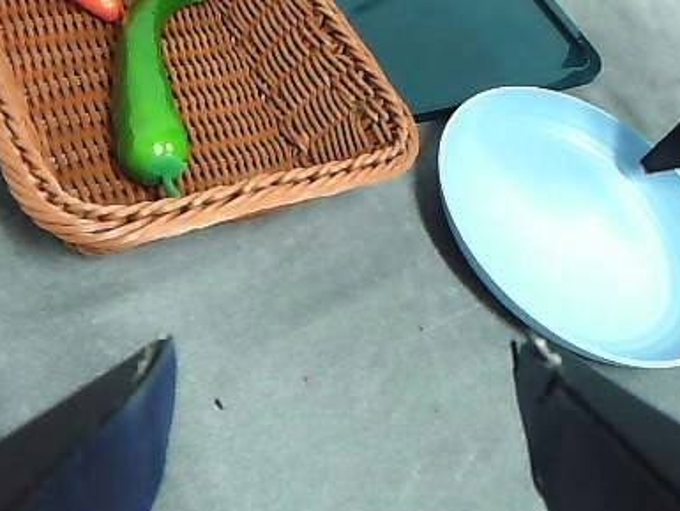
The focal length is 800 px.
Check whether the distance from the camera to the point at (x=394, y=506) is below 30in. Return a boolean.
true
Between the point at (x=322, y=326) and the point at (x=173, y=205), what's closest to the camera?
the point at (x=173, y=205)
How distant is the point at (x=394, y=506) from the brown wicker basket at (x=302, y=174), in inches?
5.9in
